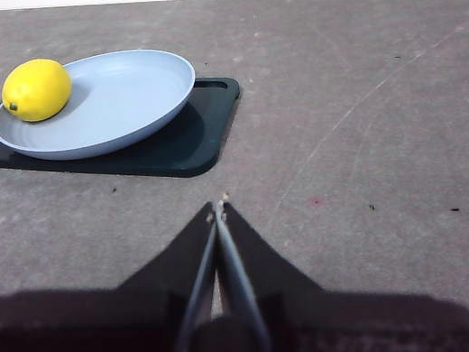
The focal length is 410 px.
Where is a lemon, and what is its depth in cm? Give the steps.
Location: (36, 89)
Edge pixels: (12, 114), (61, 65)
Size in pixels = √((61 - 12)² + (114 - 65)²) = 69 px
Physical size ≈ 7.0 cm
Depth = focal length · physical size / size in pixels = 410 · 7.0 / 69 = 41.6 cm
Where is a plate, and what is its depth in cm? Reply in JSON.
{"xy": [129, 92], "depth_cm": 44.4}
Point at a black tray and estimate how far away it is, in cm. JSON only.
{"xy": [183, 149], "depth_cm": 35.7}
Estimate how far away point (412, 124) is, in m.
0.359
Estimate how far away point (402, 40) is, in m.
0.505
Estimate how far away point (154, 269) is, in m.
0.087
